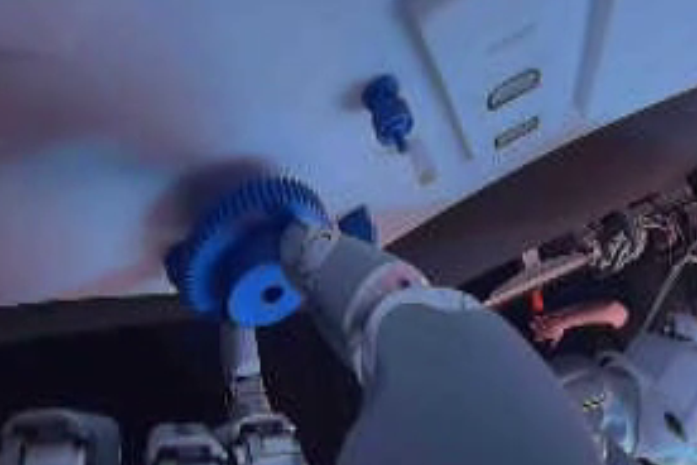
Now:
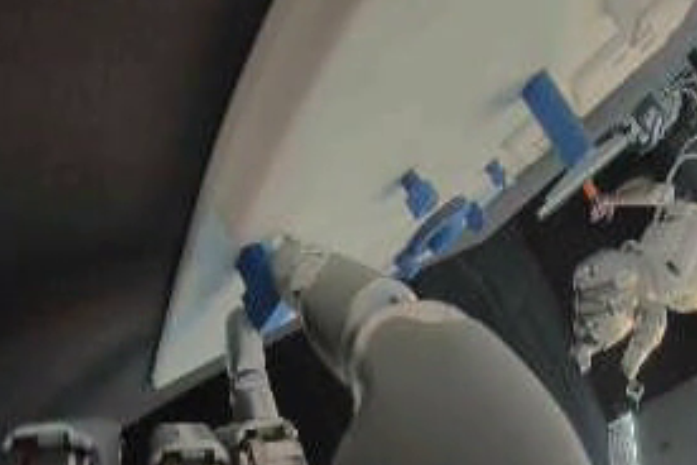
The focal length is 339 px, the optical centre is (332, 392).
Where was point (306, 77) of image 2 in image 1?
out of view
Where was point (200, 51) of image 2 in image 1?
out of view
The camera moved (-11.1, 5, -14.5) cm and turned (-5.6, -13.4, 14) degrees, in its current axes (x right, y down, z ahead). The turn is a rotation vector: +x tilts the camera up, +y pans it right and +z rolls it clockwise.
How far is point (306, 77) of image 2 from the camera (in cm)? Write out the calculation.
Match in image 1: out of view, so can't triangulate
Depth ≈ 5.9 cm
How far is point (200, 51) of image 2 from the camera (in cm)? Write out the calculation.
Match in image 1: out of view, so can't triangulate
Depth ≈ 5.5 cm
